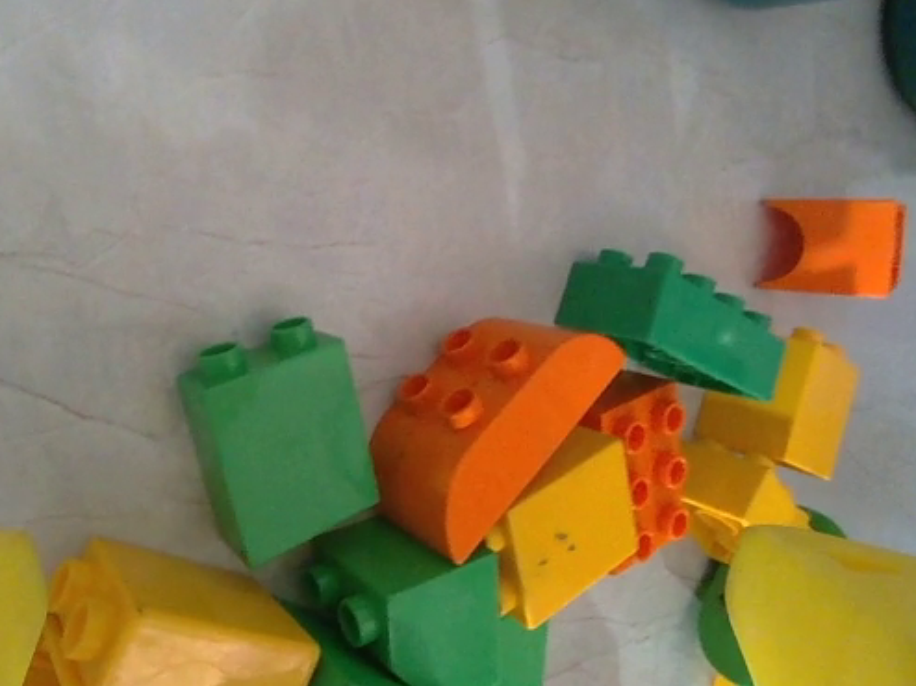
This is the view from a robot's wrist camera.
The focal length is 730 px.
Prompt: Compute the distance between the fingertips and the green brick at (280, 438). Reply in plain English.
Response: Looks like 5.4 cm.

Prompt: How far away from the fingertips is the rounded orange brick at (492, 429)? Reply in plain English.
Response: 6.3 cm from the fingertips.

